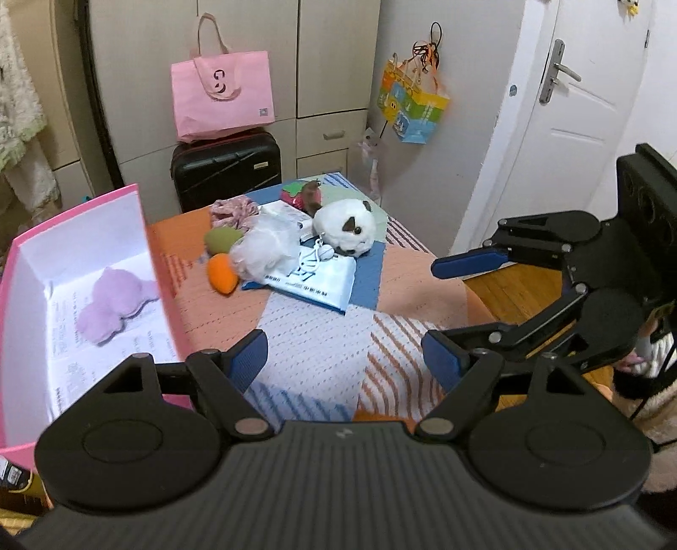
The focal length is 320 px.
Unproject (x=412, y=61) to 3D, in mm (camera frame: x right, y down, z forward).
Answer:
(234, -657, 871)

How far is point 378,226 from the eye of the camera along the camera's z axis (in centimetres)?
47.6

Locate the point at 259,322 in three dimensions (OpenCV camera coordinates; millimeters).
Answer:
(-91, 68, 340)

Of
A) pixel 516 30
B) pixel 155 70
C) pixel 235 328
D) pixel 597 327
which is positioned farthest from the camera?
pixel 155 70

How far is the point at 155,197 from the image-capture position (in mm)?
1036

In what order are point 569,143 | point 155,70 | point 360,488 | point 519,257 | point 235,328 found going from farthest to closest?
point 569,143, point 155,70, point 235,328, point 519,257, point 360,488

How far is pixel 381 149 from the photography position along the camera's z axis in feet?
4.298

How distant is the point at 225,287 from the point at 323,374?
0.485 ft

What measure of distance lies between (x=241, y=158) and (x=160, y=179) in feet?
1.213

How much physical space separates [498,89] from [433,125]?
0.901 feet

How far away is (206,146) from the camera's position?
0.892 meters

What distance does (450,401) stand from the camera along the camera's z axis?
68mm

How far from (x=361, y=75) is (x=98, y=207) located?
3.815 ft

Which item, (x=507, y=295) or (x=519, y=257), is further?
(x=507, y=295)

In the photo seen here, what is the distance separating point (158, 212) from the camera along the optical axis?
1081 mm

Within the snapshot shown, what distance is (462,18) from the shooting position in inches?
26.98

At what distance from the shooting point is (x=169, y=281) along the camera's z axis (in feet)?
1.191

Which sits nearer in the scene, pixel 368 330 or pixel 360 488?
pixel 360 488

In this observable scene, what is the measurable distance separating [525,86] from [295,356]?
898mm

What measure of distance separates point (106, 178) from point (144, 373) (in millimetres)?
1414

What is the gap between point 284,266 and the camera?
36.3 cm

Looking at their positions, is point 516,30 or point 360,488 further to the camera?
point 516,30

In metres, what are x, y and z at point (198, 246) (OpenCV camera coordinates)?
(-0.202, -0.021, 0.414)
